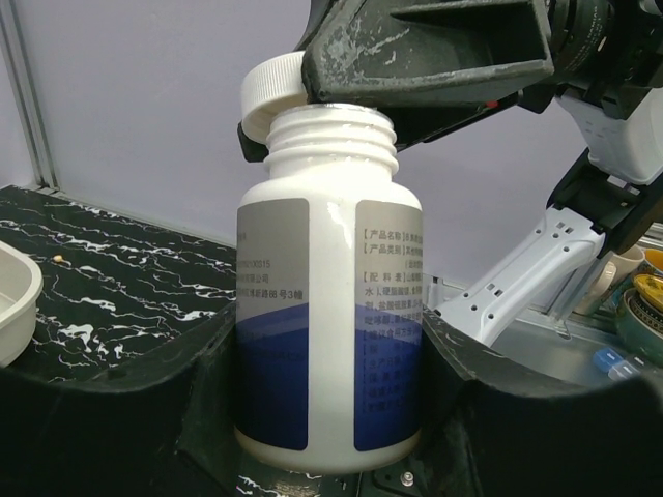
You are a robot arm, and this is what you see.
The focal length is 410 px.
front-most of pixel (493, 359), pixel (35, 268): Pixel (493, 359).
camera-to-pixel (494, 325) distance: 41 cm.
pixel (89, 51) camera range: 66 cm.
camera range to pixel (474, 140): 61 cm.
